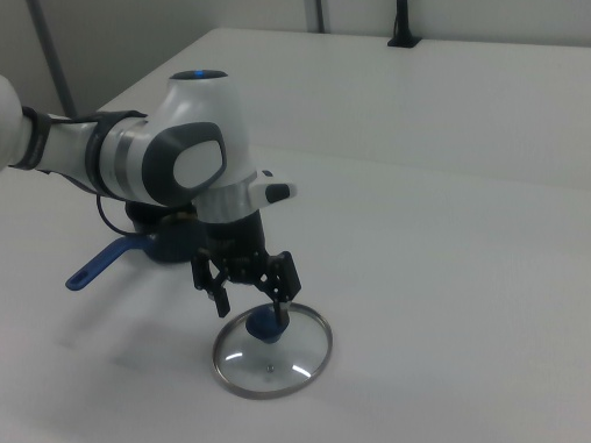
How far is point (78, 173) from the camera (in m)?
0.805
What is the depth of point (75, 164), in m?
0.799
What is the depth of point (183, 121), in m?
0.773
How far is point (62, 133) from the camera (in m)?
0.778
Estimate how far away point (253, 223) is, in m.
0.880
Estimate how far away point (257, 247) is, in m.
0.892
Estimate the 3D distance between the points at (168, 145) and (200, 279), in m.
0.268
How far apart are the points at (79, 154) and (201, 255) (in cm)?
22.7
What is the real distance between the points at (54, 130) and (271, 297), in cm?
33.9
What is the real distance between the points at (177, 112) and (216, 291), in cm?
28.5
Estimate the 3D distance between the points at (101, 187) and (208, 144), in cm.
13.6
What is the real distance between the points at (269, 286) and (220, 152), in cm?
20.7
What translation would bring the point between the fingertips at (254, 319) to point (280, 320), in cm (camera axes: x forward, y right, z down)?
-3.5, 3.7, -0.5
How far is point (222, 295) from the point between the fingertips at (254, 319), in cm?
5.4
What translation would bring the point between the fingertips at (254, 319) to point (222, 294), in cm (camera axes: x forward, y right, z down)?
0.8, -4.4, -3.2
